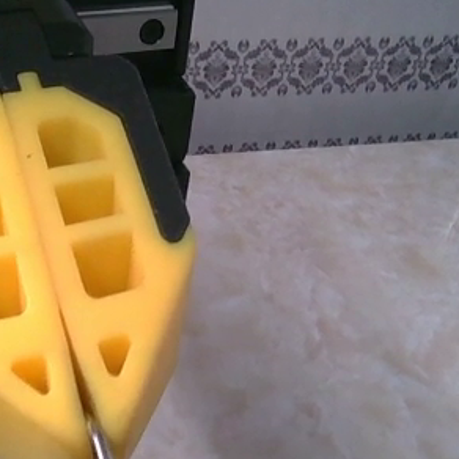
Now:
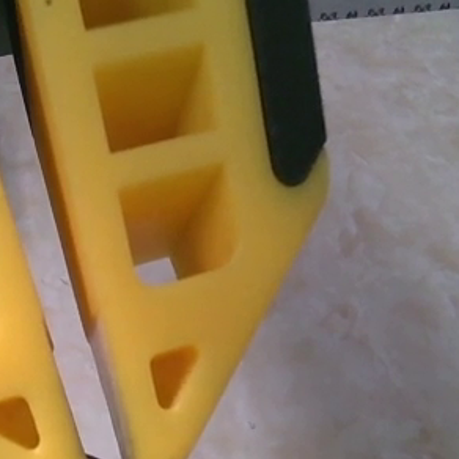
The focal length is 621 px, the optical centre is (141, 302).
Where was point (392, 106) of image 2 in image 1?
[349, 226]
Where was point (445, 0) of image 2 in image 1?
[393, 133]
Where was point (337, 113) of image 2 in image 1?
[301, 232]
